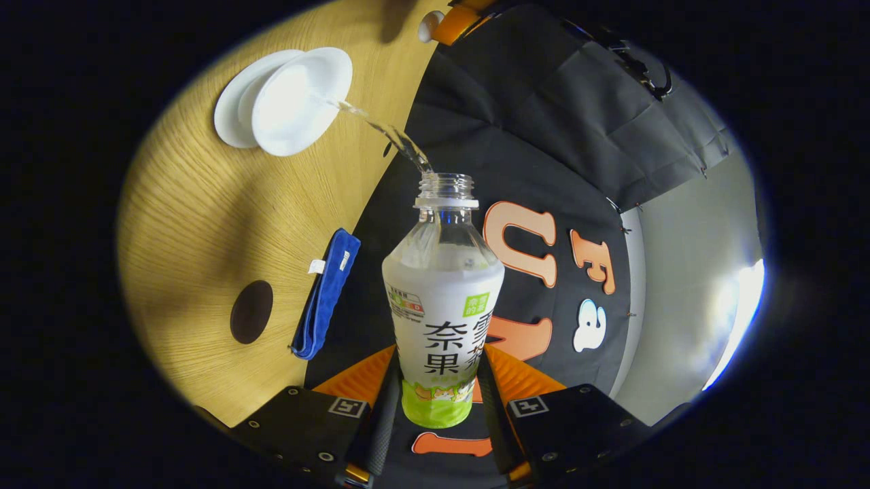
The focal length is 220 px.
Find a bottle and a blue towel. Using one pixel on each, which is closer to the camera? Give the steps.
Bottle: pixel (442, 269), depth ≈ 8.0 cm
Blue towel: pixel (342, 248), depth ≈ 41.0 cm
Compare the depths: 8.0 < 41.0
Answer: bottle
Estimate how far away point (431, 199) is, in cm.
8.9
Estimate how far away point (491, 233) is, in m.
0.622
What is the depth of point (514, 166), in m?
0.765
